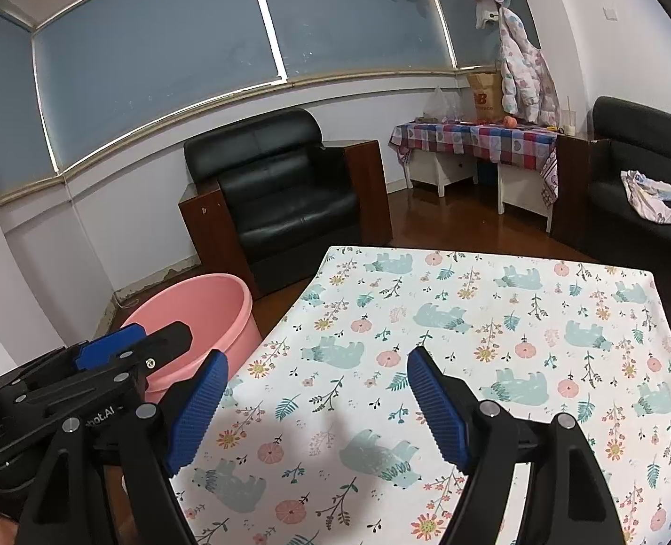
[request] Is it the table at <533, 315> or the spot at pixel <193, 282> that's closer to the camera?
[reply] table at <533, 315>
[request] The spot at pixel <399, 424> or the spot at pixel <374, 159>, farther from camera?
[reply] spot at pixel <374, 159>
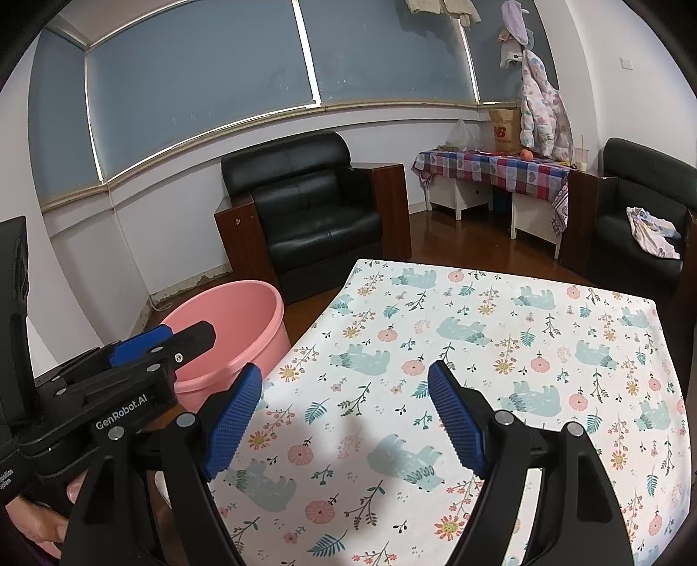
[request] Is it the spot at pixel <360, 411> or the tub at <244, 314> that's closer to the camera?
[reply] spot at pixel <360, 411>
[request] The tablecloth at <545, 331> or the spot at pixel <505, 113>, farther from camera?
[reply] spot at pixel <505, 113>
